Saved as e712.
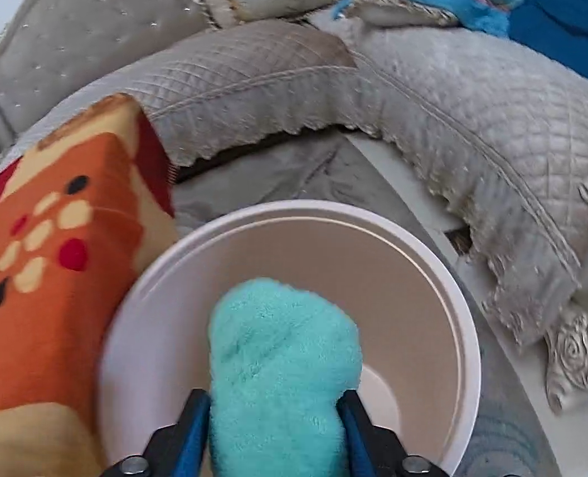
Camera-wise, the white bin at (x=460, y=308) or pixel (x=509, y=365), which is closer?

Comparing how far the white bin at (x=460, y=308) and pixel (x=509, y=365) are from the camera, the nearer is the white bin at (x=460, y=308).

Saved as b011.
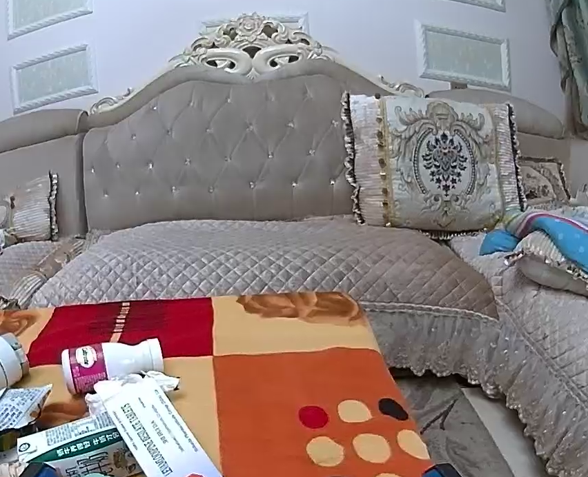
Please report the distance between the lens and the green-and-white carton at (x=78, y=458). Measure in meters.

The green-and-white carton at (x=78, y=458) lies at roughly 0.251 m from the camera.

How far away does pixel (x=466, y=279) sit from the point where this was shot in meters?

The picture puts pixel (x=466, y=279) at a depth of 1.175 m.

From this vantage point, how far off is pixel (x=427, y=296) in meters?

Pixel (x=427, y=296) sits 1.138 m from the camera.

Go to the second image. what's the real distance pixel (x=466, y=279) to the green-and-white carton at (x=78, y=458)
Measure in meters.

The segment joining pixel (x=466, y=279) and the green-and-white carton at (x=78, y=458) has a length of 1.139 m.

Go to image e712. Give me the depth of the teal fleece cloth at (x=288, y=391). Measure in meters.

Looking through the camera, the teal fleece cloth at (x=288, y=391) is about 0.101 m away.

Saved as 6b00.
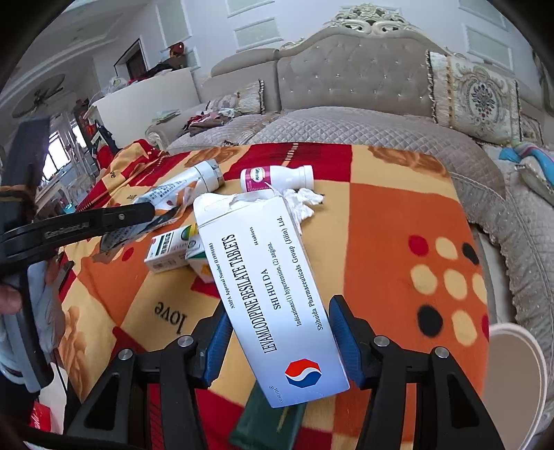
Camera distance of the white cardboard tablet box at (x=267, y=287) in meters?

In camera coordinates, the white cardboard tablet box at (x=267, y=287) has a depth of 0.097 m.

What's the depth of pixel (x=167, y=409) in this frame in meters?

From the lens, pixel (x=167, y=409) is about 0.042 m away.

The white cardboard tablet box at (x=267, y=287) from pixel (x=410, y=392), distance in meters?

Measured in 3D, the distance from the white cardboard tablet box at (x=267, y=287) to pixel (x=410, y=392) is 0.147 m.

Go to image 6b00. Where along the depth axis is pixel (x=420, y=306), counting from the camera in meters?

Pixel (x=420, y=306) has a depth from the camera of 0.164 m.

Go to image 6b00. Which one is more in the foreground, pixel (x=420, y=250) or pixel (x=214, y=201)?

In the comparison between pixel (x=420, y=250) and pixel (x=214, y=201), the closer to the camera is pixel (x=214, y=201).

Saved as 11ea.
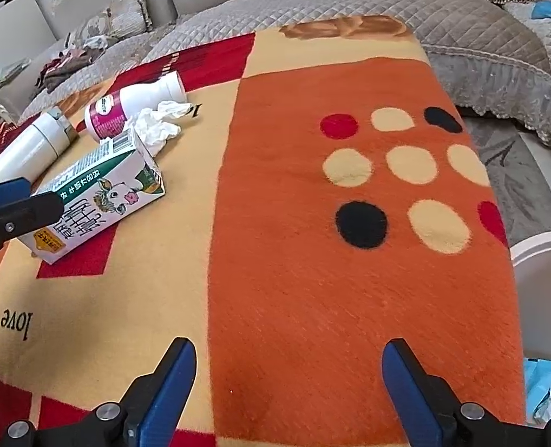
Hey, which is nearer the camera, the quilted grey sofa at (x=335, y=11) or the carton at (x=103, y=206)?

Of the quilted grey sofa at (x=335, y=11) and the carton at (x=103, y=206), the camera is closer to the carton.

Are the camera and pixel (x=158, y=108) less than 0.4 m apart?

Yes

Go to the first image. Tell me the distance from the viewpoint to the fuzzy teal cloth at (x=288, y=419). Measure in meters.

Seen from the camera, the fuzzy teal cloth at (x=288, y=419) lies at a depth of 0.094 m.

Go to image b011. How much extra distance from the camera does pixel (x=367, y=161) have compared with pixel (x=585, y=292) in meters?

The range offset of pixel (x=367, y=161) beyond pixel (x=585, y=292) is 0.645 m.

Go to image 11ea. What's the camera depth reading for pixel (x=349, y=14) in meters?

As far as I can tell, pixel (x=349, y=14) is 0.813 m from the camera.

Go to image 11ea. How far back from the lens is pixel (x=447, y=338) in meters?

Along the camera's viewing axis, pixel (x=447, y=338) is 0.124 m out.

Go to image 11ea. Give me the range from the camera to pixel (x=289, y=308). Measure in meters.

Seen from the camera, pixel (x=289, y=308) lies at a depth of 0.153 m.

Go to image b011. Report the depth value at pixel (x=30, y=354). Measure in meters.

Pixel (x=30, y=354) is at a depth of 0.474 m.

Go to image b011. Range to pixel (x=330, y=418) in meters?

The range from the camera to pixel (x=330, y=418) is 0.361 m.

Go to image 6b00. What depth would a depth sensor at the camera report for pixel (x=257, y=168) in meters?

As far as I can tell, pixel (x=257, y=168) is 0.308 m from the camera.

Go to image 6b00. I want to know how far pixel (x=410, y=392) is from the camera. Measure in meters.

Measured from the camera, pixel (x=410, y=392) is 0.115 m away.

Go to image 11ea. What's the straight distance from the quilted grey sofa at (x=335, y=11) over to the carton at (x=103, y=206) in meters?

distance from the quilted grey sofa at (x=335, y=11) to the carton at (x=103, y=206) is roughly 0.919 m

